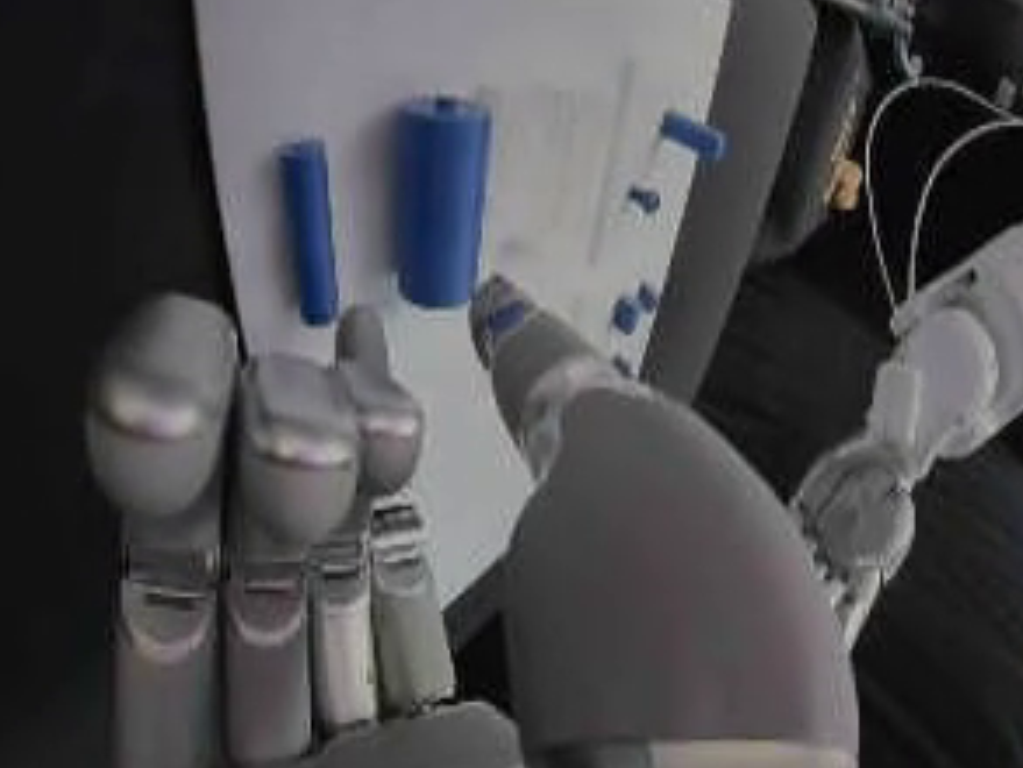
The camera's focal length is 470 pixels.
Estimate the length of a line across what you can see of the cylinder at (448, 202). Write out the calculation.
Actual size ≈ 2.8 cm
Edge pixels: (399, 202), (483, 202)
Size in the image = 483 − 399 = 84 px
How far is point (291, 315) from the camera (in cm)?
16.3
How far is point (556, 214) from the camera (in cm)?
24.3
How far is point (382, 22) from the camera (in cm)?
13.1
